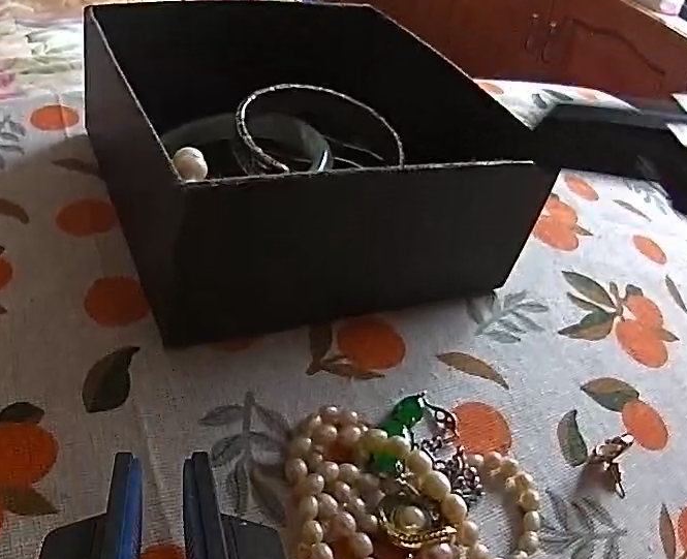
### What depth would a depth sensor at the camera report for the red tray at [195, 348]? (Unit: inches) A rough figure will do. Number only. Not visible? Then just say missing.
missing

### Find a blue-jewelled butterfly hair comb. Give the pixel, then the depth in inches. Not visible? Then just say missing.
missing

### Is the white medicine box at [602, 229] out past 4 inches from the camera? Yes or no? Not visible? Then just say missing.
missing

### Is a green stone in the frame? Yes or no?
yes

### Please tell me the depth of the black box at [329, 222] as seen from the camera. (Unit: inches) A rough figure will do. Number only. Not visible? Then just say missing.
6

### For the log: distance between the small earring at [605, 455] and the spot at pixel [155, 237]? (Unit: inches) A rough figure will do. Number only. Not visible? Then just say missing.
6

